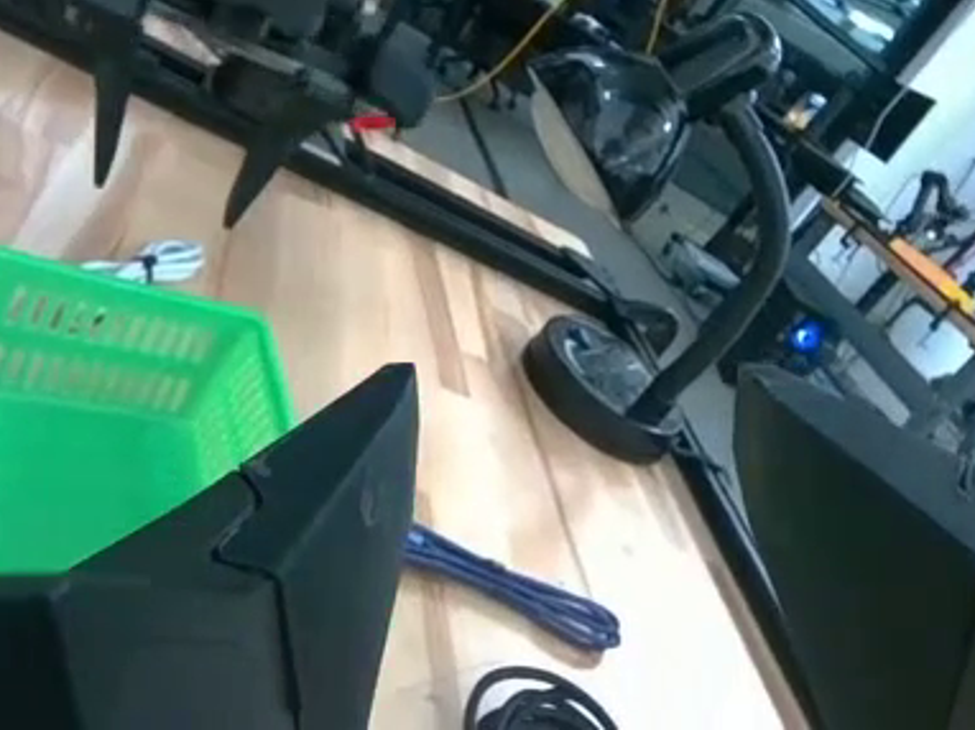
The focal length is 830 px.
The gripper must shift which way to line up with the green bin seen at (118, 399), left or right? Left
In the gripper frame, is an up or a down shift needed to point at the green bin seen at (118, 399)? Down
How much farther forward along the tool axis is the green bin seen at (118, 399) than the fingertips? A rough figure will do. 20 cm
